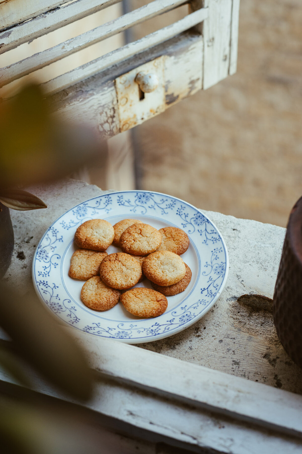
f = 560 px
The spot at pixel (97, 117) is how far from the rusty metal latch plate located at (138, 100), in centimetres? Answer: 9.1 cm
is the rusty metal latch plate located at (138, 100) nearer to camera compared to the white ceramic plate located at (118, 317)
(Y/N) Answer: N
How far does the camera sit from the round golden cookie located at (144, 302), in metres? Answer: 0.663 m
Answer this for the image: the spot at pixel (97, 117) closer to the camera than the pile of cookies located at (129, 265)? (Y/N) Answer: N
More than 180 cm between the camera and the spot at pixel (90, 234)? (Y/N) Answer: N
